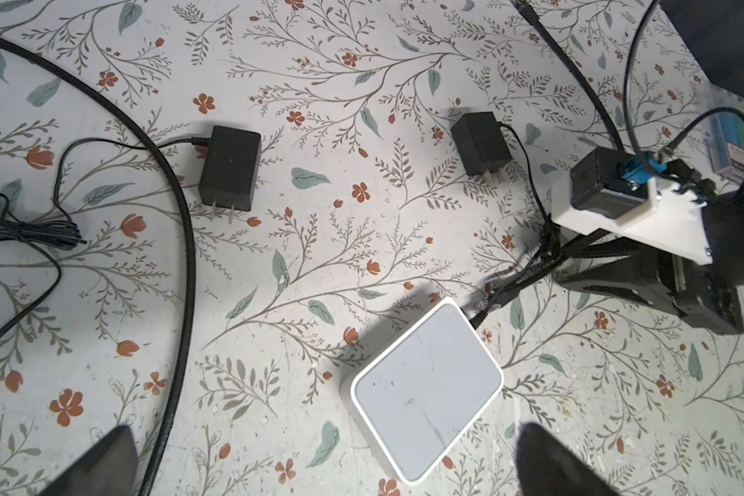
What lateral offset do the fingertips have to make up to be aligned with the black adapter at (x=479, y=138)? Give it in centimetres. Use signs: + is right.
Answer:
14.3
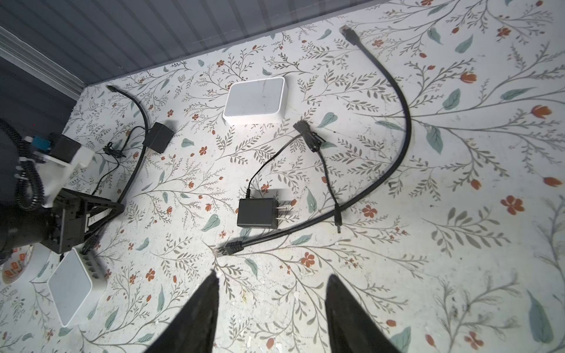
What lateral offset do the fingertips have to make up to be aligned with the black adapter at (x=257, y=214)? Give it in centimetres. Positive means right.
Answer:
-1.6
